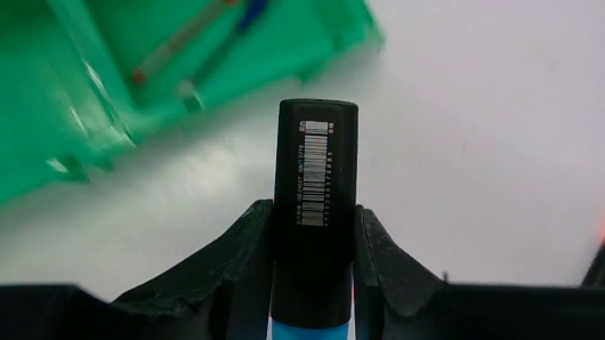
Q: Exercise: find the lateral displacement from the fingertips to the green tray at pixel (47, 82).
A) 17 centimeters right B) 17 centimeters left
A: B)
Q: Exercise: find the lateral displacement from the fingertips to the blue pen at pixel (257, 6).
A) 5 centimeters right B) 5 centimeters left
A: B)
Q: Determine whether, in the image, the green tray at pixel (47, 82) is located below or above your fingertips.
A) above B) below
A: A)
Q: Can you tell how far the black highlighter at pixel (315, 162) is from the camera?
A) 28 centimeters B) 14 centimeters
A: B)
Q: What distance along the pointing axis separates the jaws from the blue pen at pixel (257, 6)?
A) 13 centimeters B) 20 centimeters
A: B)
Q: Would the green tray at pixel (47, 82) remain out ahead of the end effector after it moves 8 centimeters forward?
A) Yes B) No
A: A)
